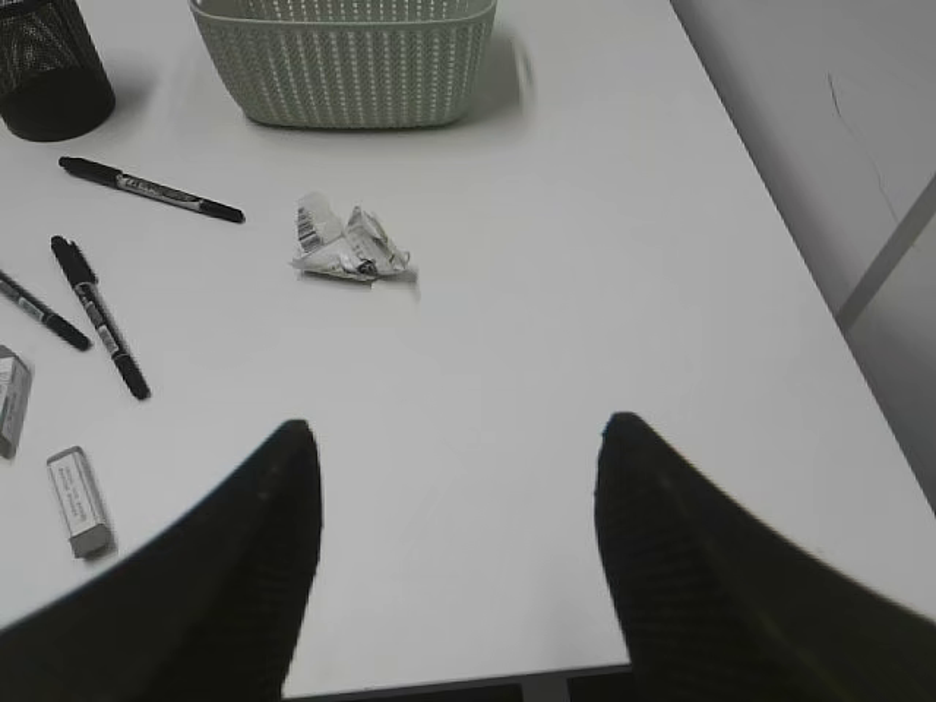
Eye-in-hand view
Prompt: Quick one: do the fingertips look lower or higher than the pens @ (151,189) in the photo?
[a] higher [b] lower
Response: b

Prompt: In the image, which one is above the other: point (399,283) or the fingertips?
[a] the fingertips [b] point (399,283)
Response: b

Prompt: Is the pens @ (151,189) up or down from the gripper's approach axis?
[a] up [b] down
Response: b

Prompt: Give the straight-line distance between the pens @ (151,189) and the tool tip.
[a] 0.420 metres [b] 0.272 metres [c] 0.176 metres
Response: a

